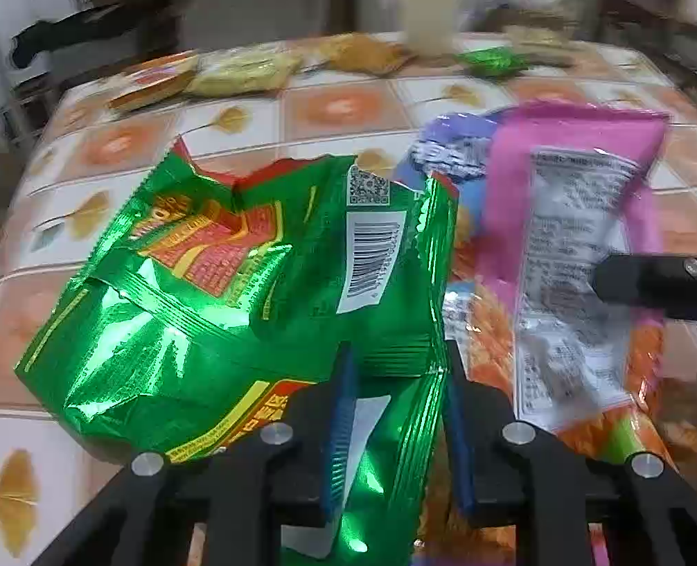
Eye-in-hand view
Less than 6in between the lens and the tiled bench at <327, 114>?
No

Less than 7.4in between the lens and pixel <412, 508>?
Yes

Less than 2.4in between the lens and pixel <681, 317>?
No

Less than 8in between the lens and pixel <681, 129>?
No

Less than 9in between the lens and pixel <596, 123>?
Yes

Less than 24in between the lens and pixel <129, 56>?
No

